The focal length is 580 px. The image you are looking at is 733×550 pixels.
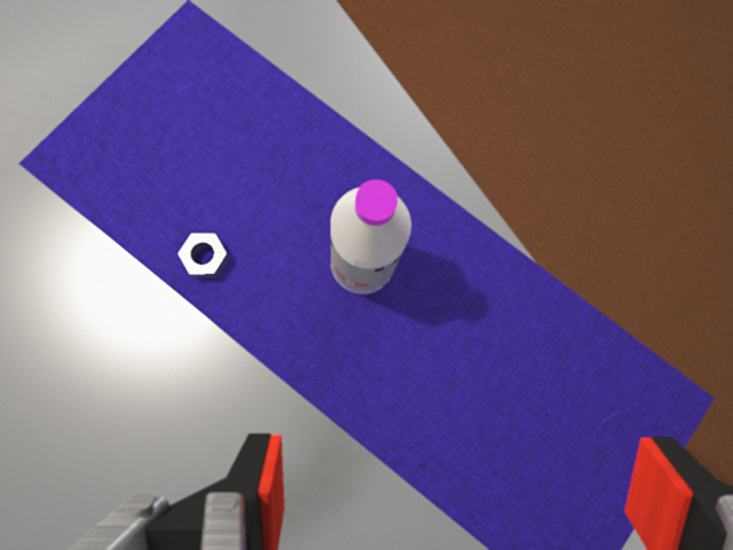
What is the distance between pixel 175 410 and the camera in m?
0.542

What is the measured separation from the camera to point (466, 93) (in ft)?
5.304

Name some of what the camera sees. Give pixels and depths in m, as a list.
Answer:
- nut (198, 244): 0.563 m
- bottle (368, 236): 0.428 m

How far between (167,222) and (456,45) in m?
1.309

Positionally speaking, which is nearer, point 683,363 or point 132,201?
point 132,201

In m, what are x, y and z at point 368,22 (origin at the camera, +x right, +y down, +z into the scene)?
(0.005, -0.721, 1.647)

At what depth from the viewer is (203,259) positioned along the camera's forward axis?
1.883 ft

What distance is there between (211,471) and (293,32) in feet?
1.525

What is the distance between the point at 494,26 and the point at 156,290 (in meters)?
1.444

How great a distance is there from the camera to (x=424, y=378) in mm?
561

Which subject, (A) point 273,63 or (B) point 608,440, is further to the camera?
(A) point 273,63

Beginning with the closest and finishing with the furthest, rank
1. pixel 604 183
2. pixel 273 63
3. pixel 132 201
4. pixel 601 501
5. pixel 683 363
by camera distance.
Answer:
pixel 601 501 < pixel 132 201 < pixel 273 63 < pixel 683 363 < pixel 604 183

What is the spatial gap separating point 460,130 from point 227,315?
1186 millimetres

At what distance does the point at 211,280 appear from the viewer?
57.0 centimetres

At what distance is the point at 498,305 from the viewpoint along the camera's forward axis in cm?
58.2

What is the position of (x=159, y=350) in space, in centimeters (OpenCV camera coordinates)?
(-19.8, 7.2, 55.3)

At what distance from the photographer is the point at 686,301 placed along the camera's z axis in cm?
152.2

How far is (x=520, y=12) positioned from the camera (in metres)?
1.685
